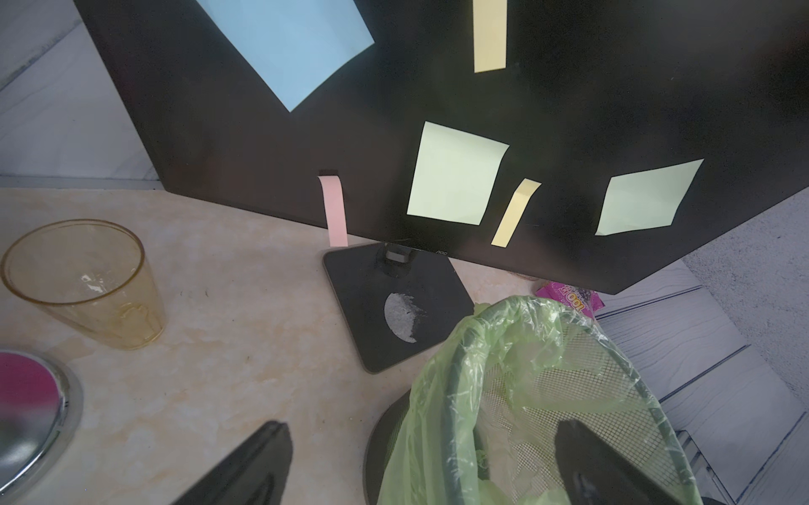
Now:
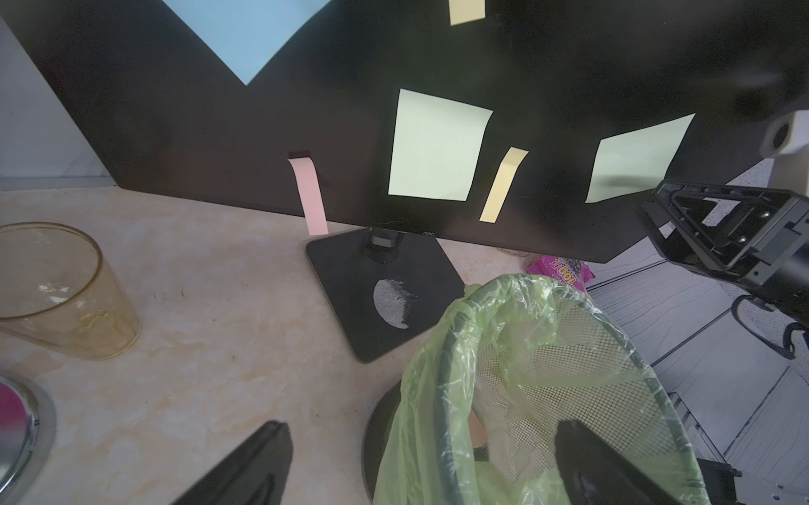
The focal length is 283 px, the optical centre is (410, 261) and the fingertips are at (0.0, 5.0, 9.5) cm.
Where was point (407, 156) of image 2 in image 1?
[426, 181]
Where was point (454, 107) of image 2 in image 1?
[474, 140]
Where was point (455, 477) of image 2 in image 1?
[459, 483]
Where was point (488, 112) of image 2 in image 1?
[504, 146]
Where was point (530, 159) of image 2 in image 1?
[543, 190]
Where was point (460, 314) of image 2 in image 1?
[470, 330]
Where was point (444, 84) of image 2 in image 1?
[466, 119]
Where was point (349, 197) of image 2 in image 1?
[369, 214]
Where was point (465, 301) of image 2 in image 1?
[475, 318]
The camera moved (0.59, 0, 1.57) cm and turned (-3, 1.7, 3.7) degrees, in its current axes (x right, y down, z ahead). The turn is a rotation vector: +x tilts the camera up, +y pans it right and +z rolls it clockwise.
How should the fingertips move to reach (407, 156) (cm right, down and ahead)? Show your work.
Same point in image 1: (426, 181)
Lens distortion: small
Without the rotation = (426, 181) rotated by (3, -1.7, -3.7) degrees = (412, 164)
Shift in y = 164 - 156 = 8 px, too small to triangulate
Depth by eye: about 23.5 cm
Right of the camera: about -0.3 cm
Down from the camera: about -8.2 cm
Offset = (right, down, depth) - fingertips = (-0.3, -8.2, 23.5) - (0.0, 5.0, 9.5) = (-0.3, -13.2, 14.0) cm
Would closing now pinch that exact spot? no
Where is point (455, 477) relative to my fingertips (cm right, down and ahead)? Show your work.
Same point in image 1: (459, 483)
Lens distortion: small
Without the rotation = (459, 483) rotated by (3, -1.7, -3.7) degrees = (462, 456)
Shift in y = 456 - 477 = -21 px
Pixels from centre = 456 - 261 = 195 px
Depth = (focal length * move down - pixels from centre * move ahead) / shift = (283 * 0 - 195 * 1.57) / (-21) = (0 - 306.15) / (-21) = -306.15 / (-21) = 14.6 cm
Right of the camera: about 2.3 cm
Down from the camera: about 10.4 cm
Offset = (right, down, depth) - fingertips = (2.3, 10.4, 14.6) - (0.0, 5.0, 9.5) = (2.3, 5.4, 5.1) cm
Would closing now pinch that exact spot? no
